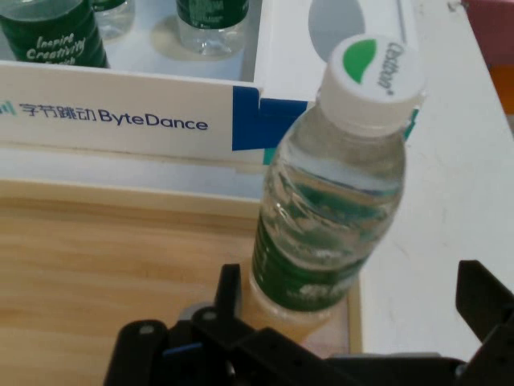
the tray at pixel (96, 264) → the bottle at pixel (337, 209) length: 0.188 metres
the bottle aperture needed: 0.056 metres
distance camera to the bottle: 0.191 metres
